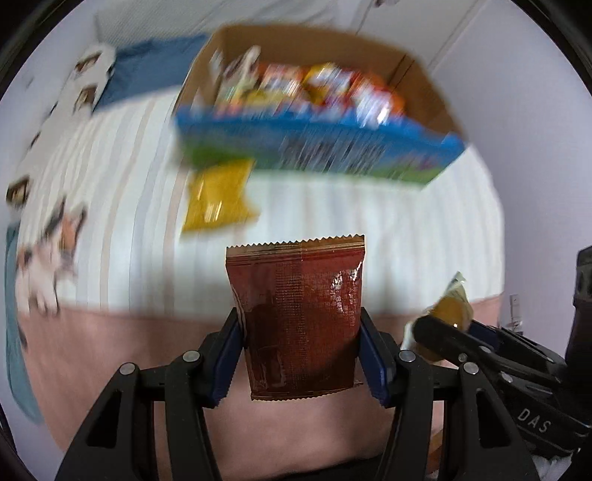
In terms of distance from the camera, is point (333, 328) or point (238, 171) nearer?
point (333, 328)

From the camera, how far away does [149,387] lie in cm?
5.6

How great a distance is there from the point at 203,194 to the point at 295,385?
21.5 centimetres

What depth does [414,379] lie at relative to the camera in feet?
0.19

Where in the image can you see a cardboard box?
(317, 143)

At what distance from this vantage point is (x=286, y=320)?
9.5 centimetres

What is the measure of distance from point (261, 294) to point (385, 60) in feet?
1.41

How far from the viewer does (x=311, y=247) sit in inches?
3.70

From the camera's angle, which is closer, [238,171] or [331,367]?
[331,367]

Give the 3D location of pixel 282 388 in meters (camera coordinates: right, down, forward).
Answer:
(-0.007, 0.073, 0.096)

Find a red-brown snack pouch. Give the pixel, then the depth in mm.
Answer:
(295, 311), 94 mm

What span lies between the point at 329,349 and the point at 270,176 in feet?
0.74

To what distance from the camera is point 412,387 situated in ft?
0.18

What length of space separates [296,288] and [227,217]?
17.2cm

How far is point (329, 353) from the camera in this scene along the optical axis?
9.5cm

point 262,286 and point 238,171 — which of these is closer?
point 262,286

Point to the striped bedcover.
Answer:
(370, 221)

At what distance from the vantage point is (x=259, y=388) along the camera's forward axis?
3.78 inches

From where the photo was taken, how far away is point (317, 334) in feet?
0.31

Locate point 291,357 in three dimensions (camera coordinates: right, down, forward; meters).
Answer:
(-0.002, 0.054, 0.095)

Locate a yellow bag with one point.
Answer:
[217, 199]
